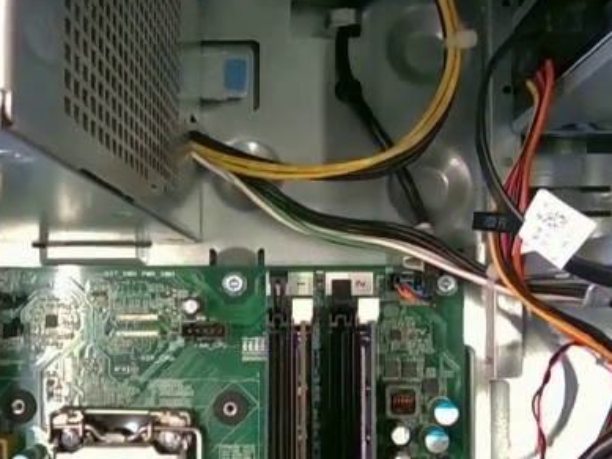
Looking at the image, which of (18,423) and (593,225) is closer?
(593,225)

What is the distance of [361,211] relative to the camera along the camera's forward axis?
22.4 cm

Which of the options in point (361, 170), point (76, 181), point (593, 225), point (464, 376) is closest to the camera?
point (76, 181)

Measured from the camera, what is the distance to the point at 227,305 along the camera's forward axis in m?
0.214

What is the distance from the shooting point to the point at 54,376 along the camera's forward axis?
0.209 meters

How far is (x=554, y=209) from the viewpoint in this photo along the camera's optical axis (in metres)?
0.134

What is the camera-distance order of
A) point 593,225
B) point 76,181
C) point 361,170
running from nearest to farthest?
1. point 76,181
2. point 593,225
3. point 361,170

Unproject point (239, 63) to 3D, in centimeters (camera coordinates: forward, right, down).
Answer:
(23.5, -2.4, -6.0)

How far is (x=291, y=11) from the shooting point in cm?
23.7

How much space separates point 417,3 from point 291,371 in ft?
0.458

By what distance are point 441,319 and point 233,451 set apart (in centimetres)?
8.4

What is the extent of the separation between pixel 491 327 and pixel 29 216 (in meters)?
0.154

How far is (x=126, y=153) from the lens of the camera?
0.432ft

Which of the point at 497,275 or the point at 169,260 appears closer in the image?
the point at 497,275

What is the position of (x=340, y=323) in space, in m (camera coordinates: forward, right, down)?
(0.204, 0.011, 0.031)

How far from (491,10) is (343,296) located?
0.379ft

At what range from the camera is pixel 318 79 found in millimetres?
234

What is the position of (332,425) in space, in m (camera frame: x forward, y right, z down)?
(0.202, 0.009, 0.064)

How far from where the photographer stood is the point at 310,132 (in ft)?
0.758

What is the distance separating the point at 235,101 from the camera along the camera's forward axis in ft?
0.763

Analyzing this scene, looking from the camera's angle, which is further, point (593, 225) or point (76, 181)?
point (593, 225)

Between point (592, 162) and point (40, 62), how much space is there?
0.641 feet

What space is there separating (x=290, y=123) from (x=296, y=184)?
2.4 cm
